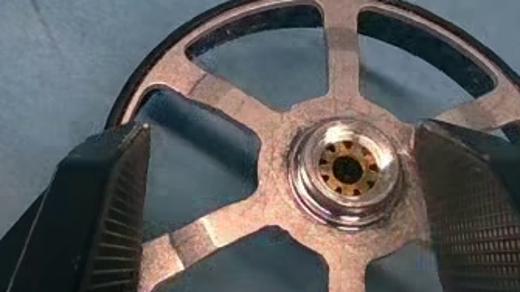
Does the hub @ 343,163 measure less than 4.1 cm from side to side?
Yes
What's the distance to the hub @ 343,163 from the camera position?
104 mm
